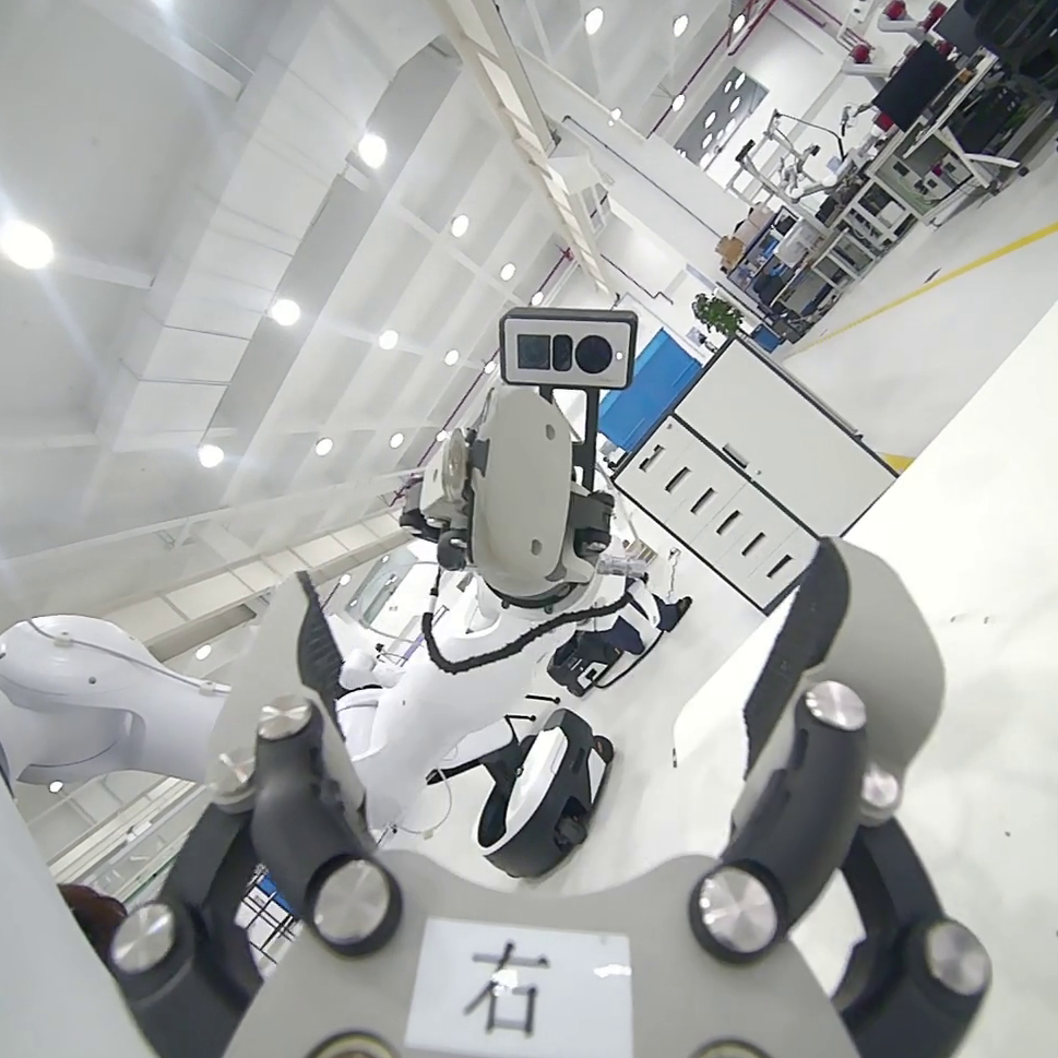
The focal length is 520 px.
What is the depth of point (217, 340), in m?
3.432
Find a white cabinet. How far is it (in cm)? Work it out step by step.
Location: (749, 492)
Endpoints: (689, 550), (816, 404)
Size in pixels = sqrt((816 - 689)^2 + (550 - 404)^2) = 194 px
Real size: about 75.6 cm
Depth = focal length * real size / size in pixels = 520 * 75.6 / 194 = 202.6 cm
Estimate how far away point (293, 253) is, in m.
3.375
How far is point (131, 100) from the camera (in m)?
2.208
